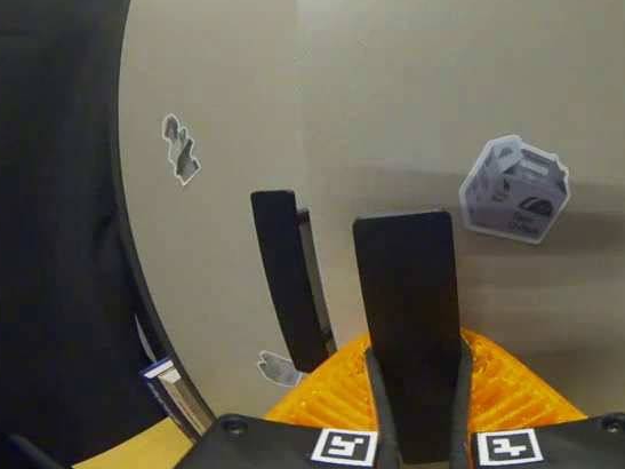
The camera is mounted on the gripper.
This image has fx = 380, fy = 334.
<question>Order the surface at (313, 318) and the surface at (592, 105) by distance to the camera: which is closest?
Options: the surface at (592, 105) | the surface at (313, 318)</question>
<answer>the surface at (592, 105)</answer>
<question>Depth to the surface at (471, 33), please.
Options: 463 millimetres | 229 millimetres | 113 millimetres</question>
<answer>113 millimetres</answer>
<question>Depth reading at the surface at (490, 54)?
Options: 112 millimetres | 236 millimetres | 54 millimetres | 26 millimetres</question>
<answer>112 millimetres</answer>
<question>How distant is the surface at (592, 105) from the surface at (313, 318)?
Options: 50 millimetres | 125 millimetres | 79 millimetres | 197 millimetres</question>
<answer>197 millimetres</answer>
